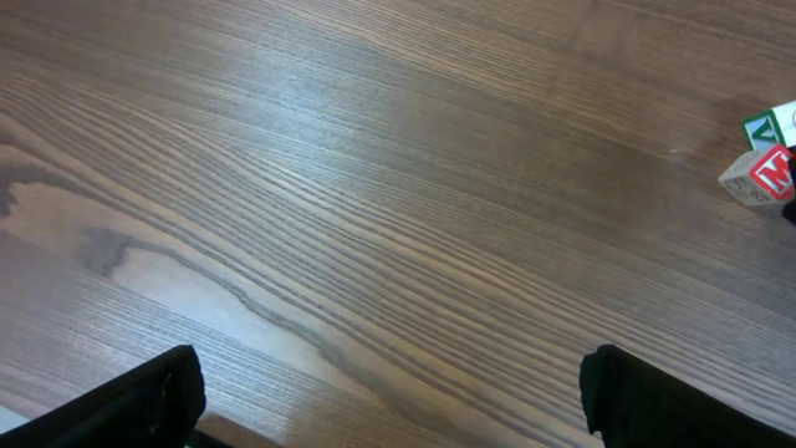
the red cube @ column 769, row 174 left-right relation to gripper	right
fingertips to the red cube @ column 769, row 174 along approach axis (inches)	8
